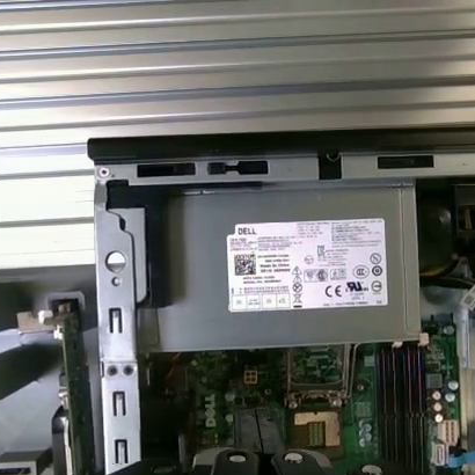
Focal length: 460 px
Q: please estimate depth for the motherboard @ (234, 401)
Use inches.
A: Roughly 14.4 in.
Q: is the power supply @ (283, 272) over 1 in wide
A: Yes.
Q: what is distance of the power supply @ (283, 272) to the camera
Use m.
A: Roughly 0.224 m.
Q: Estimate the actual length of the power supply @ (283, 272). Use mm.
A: Roughly 122 mm.
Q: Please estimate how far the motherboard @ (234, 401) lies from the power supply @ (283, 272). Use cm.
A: Roughly 17.5 cm.
